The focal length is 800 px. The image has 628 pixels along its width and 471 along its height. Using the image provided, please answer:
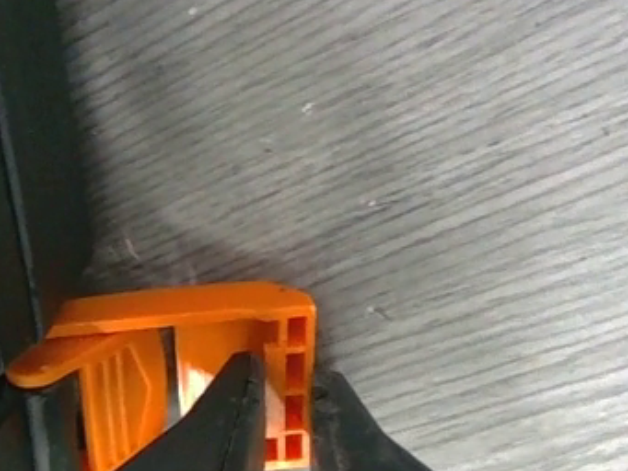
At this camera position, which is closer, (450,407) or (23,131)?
(23,131)

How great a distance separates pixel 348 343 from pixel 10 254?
0.06 m

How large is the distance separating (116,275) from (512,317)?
7.4cm

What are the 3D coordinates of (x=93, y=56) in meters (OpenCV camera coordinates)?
(-0.037, -0.030, 0.133)

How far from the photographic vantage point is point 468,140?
0.13 m

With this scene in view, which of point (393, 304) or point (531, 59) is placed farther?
point (393, 304)

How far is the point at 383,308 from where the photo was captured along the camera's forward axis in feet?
0.47

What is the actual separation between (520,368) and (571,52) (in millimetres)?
56

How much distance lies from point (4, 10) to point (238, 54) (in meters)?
0.04

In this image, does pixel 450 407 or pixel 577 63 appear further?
pixel 450 407

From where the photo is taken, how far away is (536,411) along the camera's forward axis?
146 mm

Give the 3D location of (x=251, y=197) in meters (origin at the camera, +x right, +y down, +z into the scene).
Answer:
(-0.011, -0.006, 0.139)

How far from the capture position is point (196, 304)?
5.41 inches

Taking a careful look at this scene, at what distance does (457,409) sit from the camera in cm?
14.9

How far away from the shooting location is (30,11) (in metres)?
0.11

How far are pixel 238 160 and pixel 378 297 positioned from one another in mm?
35

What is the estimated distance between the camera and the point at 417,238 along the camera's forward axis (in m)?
0.14

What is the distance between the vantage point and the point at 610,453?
0.482 ft

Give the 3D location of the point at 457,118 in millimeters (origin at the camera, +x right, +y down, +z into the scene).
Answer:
(23, -18, 127)

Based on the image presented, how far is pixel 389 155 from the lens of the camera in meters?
0.13

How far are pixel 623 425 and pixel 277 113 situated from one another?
0.08 metres
